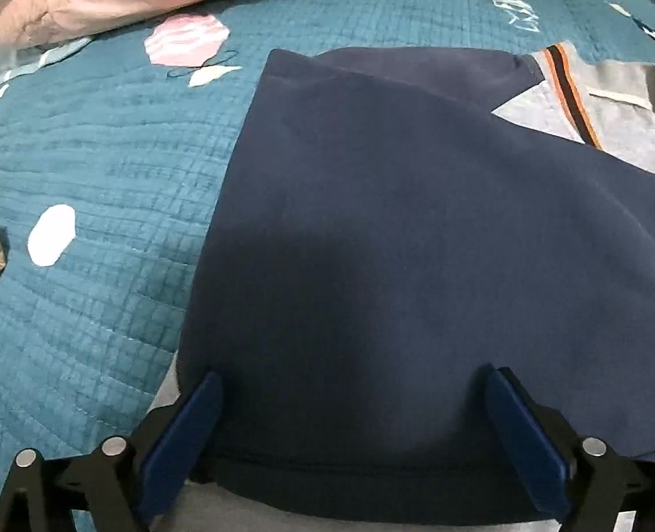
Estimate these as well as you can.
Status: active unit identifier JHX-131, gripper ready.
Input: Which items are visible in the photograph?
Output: The photograph shows a dark navy garment with grey sections, a quilted teal bed cover, part of a peach-coloured fabric item, and two gripper fingers.
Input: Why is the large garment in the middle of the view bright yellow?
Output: The large garment is not bright yellow; it is mainly dark navy blue.
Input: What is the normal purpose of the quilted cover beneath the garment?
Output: A quilted cover is normally used to cover a bed and to provide warmth or comfort.
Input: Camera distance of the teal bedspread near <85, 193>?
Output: 15.7 cm
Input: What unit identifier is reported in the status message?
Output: The reported unit identifier is JHX-131.
